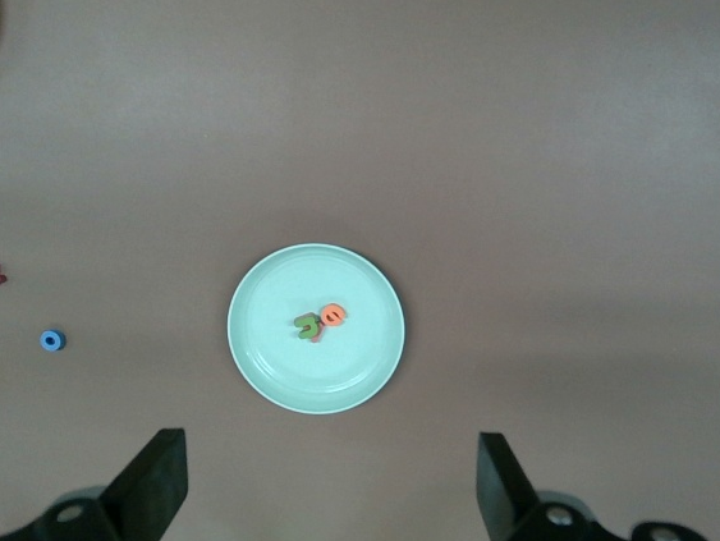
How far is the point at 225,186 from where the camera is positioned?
556 mm

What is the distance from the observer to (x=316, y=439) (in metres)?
0.609

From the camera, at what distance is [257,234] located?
1.853ft

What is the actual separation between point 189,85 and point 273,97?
92mm

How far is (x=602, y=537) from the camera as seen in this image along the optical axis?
0.340 ft

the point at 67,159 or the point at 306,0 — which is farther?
the point at 67,159

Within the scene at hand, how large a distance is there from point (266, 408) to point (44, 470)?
0.306 m

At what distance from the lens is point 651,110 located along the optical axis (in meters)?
0.513

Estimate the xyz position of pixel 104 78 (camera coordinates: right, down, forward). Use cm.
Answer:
(-28.1, -21.1, 54.1)

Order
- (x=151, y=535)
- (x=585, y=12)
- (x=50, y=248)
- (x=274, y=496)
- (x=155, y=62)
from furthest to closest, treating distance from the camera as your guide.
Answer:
1. (x=274, y=496)
2. (x=50, y=248)
3. (x=155, y=62)
4. (x=585, y=12)
5. (x=151, y=535)

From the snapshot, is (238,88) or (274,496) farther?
(274,496)

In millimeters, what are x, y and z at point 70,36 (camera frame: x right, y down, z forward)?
(-314, -255, 535)

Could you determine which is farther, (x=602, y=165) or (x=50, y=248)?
(x=50, y=248)

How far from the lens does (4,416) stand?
2.061 feet

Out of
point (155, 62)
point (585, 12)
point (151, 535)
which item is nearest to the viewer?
point (151, 535)

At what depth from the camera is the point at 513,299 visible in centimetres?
56.1

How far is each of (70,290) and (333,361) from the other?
1.061ft

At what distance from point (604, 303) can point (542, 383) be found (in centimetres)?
11.5

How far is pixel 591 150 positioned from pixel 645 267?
14.6cm

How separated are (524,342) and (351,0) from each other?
42.0 cm

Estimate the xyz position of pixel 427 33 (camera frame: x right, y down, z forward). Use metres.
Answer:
(0.071, -0.249, 0.512)

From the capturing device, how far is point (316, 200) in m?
0.553

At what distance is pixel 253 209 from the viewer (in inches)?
22.02
